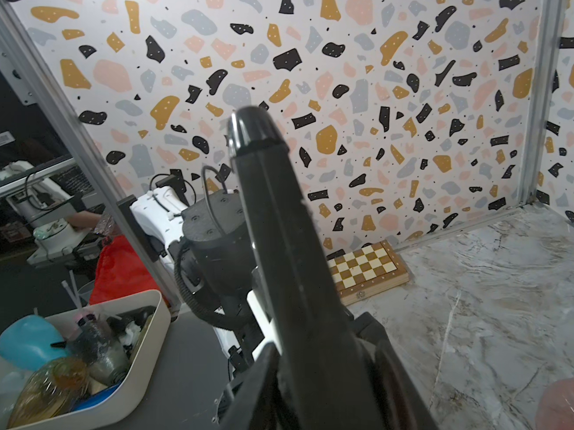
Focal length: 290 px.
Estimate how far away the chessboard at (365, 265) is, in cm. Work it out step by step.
Real span ≈ 11.7 cm
Opposite edges: (359, 249), (377, 293)
Apparent span = √((377 − 359)² + (293 − 249)²) = 48 px
Depth = focal length × real span / apparent span = 290 × 11.7 / 48 = 70.7 cm
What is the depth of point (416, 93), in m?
0.69
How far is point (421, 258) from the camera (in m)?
0.74
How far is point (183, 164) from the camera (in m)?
0.66
